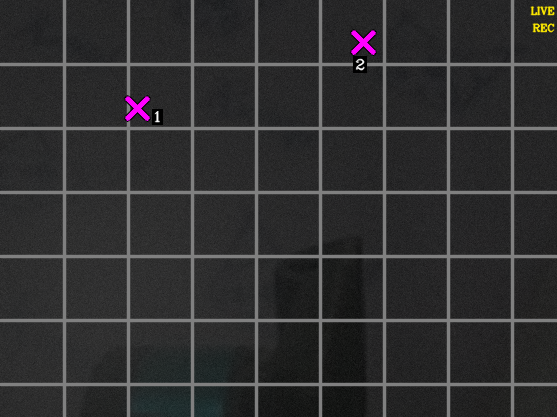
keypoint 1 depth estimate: 18.7 centimetres
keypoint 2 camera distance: 18.9 centimetres
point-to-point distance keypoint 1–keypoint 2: 4.9 centimetres
